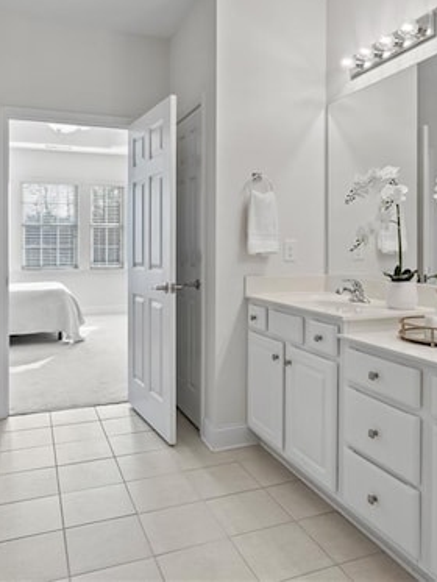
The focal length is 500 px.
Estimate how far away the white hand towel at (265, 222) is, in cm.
290.0
